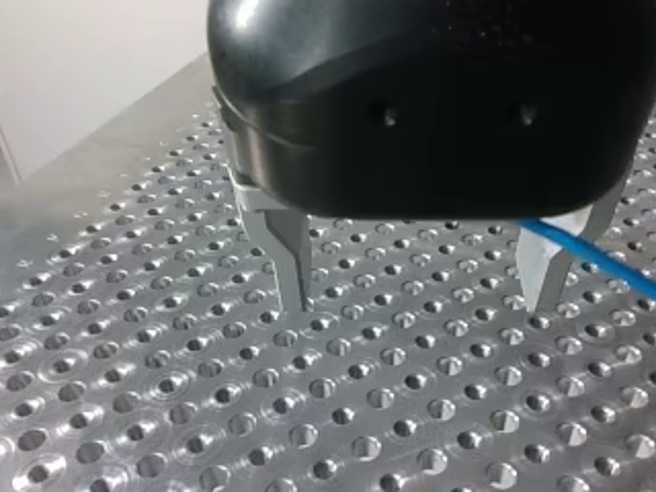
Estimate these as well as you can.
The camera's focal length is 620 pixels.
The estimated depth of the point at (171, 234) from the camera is 28.9cm.
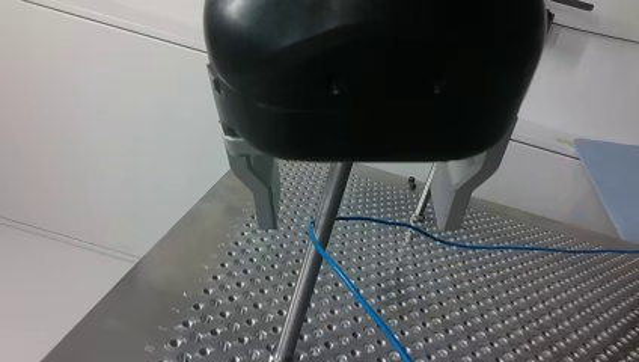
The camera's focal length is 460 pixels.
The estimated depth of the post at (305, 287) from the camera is 28.0cm.
